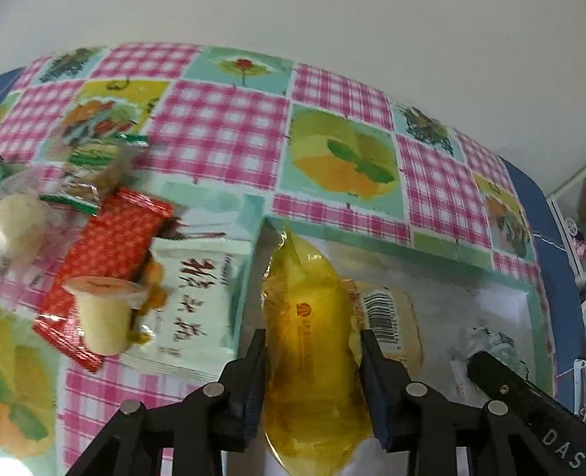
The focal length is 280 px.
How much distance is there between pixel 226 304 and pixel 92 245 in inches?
4.03

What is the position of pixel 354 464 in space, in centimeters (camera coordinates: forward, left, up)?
(13.1, -3.7, -14.2)

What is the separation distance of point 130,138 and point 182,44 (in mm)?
192

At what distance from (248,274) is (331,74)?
295 mm

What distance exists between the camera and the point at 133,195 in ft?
0.578

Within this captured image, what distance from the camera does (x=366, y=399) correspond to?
0.089 metres

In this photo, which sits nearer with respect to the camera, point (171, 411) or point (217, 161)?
point (171, 411)

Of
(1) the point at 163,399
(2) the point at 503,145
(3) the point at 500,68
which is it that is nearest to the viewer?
(1) the point at 163,399

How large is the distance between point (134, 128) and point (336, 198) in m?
0.195

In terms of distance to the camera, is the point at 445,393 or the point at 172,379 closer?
the point at 172,379

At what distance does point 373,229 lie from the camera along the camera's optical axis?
227 mm

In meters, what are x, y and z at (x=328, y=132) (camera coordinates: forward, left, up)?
(0.262, -0.033, 0.105)

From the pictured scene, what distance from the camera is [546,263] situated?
11.82 inches

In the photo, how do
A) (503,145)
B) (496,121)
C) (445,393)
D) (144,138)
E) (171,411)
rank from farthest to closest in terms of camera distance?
(503,145) → (496,121) → (144,138) → (445,393) → (171,411)

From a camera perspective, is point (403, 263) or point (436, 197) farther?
point (436, 197)

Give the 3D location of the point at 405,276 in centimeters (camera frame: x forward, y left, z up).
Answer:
(20.4, -8.7, -2.9)

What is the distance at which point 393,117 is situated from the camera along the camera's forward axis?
310mm

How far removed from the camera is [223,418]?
0.068m

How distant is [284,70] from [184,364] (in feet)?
1.040

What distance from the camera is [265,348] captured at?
0.103m

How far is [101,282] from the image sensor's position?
13.0 cm

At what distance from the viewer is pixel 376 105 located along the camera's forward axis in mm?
310

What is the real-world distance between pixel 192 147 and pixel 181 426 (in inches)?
8.24
